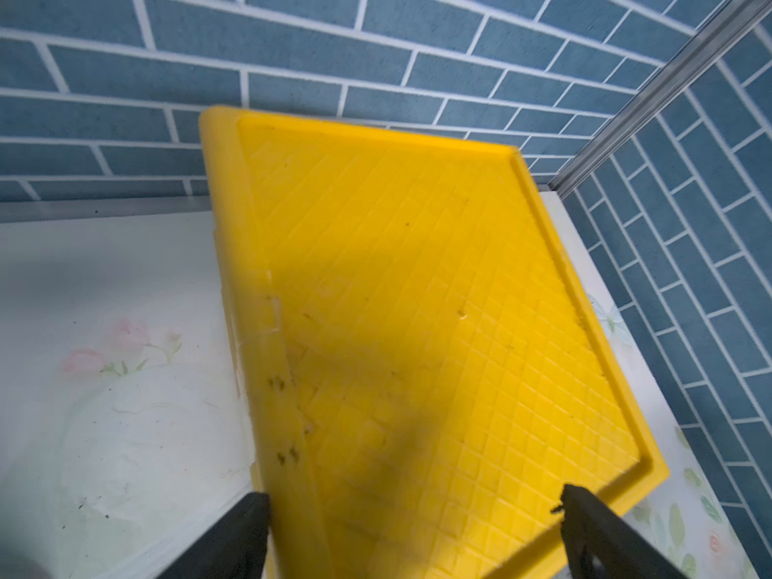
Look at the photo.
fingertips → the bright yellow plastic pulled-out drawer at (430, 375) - 5 centimetres
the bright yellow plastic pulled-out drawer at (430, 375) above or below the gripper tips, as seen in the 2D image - above
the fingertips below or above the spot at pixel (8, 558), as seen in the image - above
